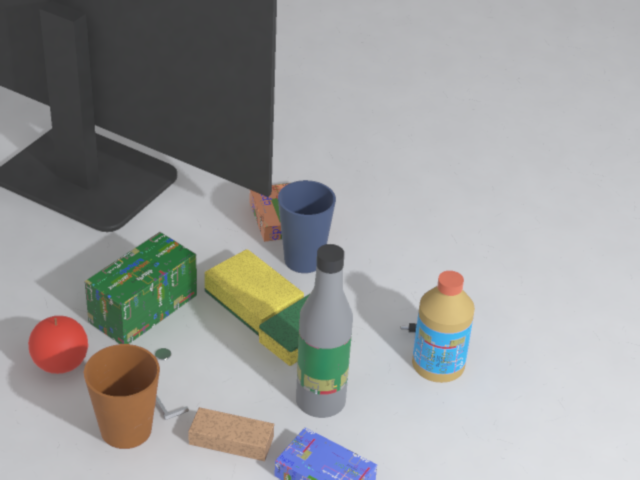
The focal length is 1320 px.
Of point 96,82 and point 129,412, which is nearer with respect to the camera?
point 129,412

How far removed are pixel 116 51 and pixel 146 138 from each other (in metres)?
0.127

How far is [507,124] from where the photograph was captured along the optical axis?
2026mm

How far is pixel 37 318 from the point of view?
165.6 centimetres

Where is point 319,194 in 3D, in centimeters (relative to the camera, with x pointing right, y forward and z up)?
(-0.1, 172.6, 5.9)

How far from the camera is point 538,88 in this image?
6.908ft

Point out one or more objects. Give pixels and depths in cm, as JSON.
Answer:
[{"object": "sponge", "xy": [250, 289], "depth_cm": 166.4}, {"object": "cup", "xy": [305, 222], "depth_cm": 167.4}]

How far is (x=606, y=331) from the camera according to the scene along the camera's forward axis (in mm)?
1686

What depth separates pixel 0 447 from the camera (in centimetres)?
149.5

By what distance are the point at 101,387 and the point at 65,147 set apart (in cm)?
44.0

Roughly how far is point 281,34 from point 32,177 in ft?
1.779

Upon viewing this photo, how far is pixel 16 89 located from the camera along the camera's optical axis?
1843mm

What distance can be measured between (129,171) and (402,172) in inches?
15.48

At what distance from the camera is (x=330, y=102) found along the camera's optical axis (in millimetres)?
2049

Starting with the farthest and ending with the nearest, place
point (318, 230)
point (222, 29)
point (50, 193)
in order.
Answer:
1. point (50, 193)
2. point (318, 230)
3. point (222, 29)

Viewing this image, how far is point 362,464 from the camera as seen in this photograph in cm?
146.4

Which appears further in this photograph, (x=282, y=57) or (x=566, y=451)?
(x=282, y=57)

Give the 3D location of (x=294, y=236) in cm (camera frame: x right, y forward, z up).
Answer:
(-3.3, 169.7, 0.4)
